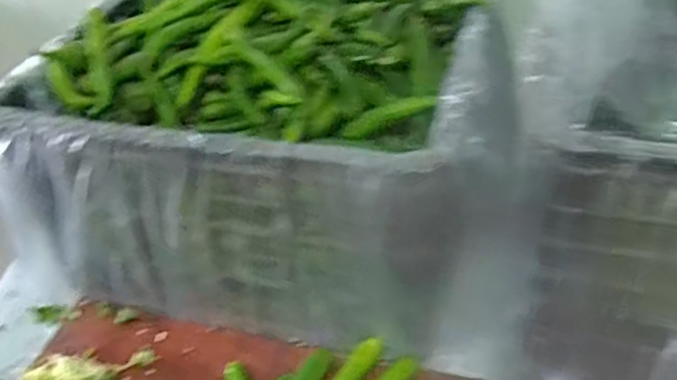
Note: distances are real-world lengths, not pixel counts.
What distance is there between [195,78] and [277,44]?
9.4 cm

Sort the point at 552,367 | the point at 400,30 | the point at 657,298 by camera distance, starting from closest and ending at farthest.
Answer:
the point at 657,298 < the point at 552,367 < the point at 400,30

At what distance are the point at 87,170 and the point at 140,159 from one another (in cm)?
5.4

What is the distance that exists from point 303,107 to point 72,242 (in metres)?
0.286

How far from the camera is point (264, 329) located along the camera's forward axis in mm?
656

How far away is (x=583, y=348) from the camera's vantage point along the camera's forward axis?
56.5 cm

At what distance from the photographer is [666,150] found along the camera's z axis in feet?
1.450

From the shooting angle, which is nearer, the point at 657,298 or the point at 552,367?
the point at 657,298

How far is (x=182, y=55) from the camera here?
26.18 inches

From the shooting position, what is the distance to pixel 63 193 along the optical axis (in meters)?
0.584

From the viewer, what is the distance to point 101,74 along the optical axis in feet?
1.999

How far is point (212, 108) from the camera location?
0.657m

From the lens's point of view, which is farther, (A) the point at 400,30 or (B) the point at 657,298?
(A) the point at 400,30

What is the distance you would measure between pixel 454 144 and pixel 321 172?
0.105m

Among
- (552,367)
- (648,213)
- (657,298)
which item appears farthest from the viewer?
(552,367)

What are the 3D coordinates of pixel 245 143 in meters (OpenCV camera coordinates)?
(-0.076, -0.037, 0.503)

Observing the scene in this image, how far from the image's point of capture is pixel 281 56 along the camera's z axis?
0.615 m

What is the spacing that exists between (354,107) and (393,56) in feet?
0.202

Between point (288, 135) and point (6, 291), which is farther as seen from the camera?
point (6, 291)

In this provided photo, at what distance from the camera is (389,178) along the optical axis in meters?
0.484

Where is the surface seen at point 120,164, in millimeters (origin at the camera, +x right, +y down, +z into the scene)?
(-197, -23, 554)

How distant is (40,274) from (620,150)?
2.044 feet

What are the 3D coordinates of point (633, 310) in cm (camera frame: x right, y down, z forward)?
(24.4, 10.1, 53.6)
